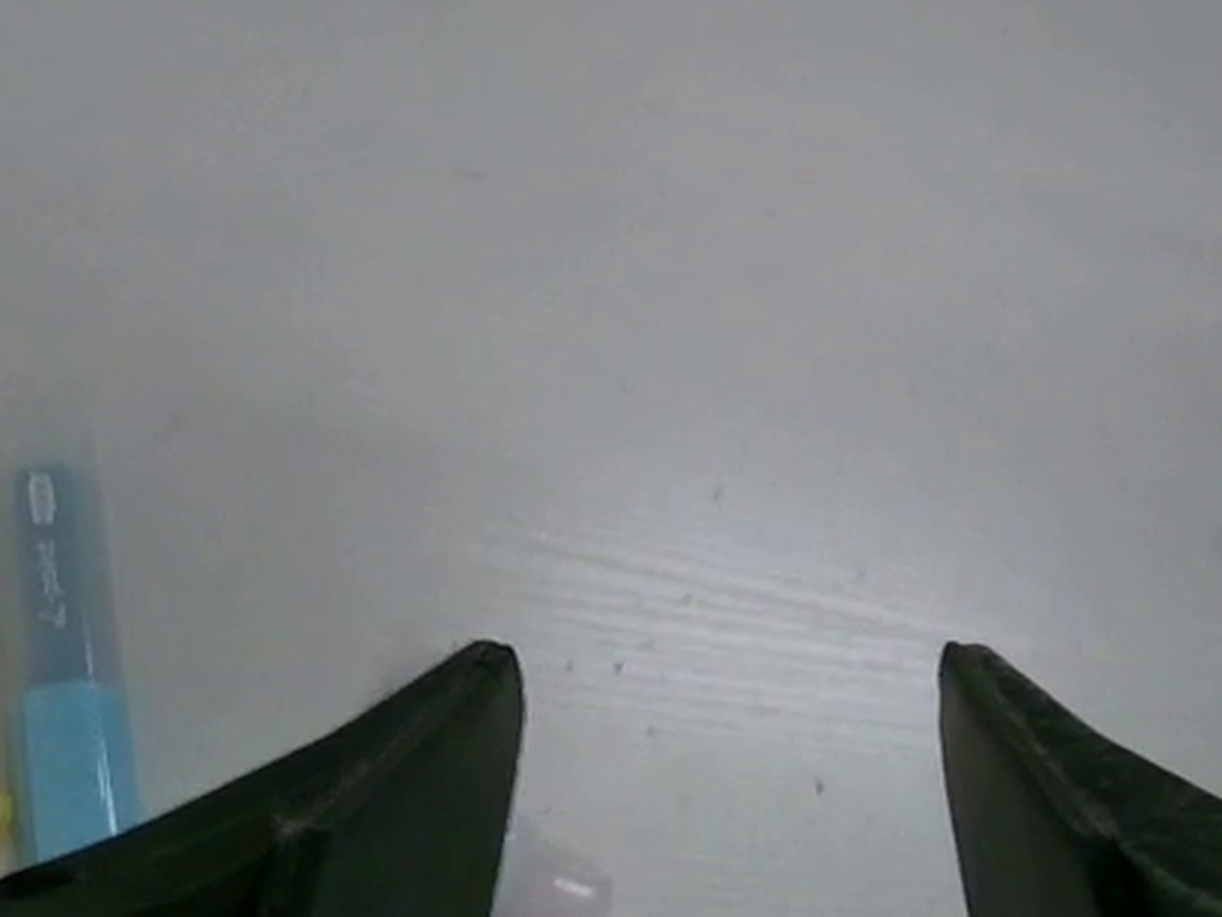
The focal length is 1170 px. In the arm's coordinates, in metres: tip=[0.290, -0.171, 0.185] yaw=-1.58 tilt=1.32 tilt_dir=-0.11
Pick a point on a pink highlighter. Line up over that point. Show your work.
Pink highlighter: at (550, 894)
Spot straight below the gripper: (521, 852)
Error right in the image: about 0.008 m
Error up in the image: about -0.010 m
Image right, in the arm's axes = (cos(yaw), sin(yaw)) = (cos(-1.58), sin(-1.58)) = (-0.009, -1.000)
Image up, in the arm's axes = (-sin(yaw), cos(yaw)) = (1.000, -0.009)
Move = error right * image right + error up * image up = 0.008 * (-0.009, -1.000) + (-0.010) * (1.000, -0.009) = (-0.010, -0.008) m
Goal = tip + move = (0.290, -0.171) + (-0.010, -0.008) = (0.280, -0.179) m
Distance to move = sqrt((-0.010)^2 + (-0.008)^2) = 0.013 m
Already lined up (within 0.02 m)? 0.013 < 0.02, so yes
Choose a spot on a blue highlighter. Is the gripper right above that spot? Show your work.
Blue highlighter: at (75, 787)
Spot straight below the gripper: (521, 852)
Error right in the image: about -0.101 m
Error up in the image: about 0.007 m
Image right, in the arm's axes = (cos(yaw), sin(yaw)) = (cos(-1.58), sin(-1.58)) = (-0.009, -1.000)
Image up, in the arm's axes = (-sin(yaw), cos(yaw)) = (1.000, -0.009)
Move = error right * image right + error up * image up = -0.101 * (-0.009, -1.000) + 0.007 * (1.000, -0.009) = (0.008, 0.101) m
Goal = tip + move = (0.290, -0.171) + (0.008, 0.101) = (0.298, -0.070) m
Distance to move = sqrt(0.008^2 + 0.101^2) = 0.101 m
Lined up (within 0.02 m)? 0.101 >= 0.02, so no
